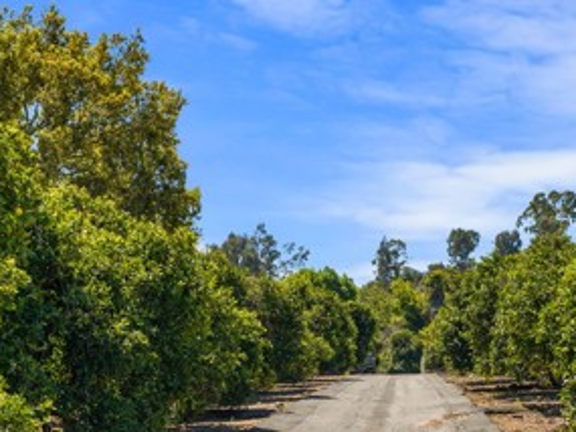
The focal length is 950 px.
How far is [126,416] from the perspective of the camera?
19.0m

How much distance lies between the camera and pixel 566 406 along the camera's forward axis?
20.2 m

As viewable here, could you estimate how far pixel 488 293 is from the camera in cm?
4921

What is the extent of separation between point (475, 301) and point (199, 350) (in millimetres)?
29418

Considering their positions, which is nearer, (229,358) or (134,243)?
(134,243)

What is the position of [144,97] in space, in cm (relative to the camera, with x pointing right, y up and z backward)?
(-632, 520, -4319)

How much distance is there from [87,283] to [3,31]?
70.6 ft

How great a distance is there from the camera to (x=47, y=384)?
16988 millimetres

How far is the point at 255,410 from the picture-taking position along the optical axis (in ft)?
133

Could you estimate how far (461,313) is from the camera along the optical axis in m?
55.4

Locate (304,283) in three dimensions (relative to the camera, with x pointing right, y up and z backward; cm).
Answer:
(135, -555, -7759)

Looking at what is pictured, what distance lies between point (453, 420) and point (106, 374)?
1764 centimetres

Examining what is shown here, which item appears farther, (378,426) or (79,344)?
(378,426)

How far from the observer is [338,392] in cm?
5552

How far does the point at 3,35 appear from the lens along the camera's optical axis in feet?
121

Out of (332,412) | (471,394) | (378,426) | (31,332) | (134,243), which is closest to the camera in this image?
(31,332)

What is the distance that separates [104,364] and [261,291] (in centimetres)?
3351

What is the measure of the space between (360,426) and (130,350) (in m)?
14.8

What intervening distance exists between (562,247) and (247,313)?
15290 mm

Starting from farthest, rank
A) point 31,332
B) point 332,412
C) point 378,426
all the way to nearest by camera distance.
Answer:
1. point 332,412
2. point 378,426
3. point 31,332

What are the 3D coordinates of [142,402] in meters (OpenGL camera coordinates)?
(-3.00, -3.88, -19.80)

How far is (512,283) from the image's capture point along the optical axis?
42788mm

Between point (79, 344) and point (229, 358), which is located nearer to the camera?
point (79, 344)
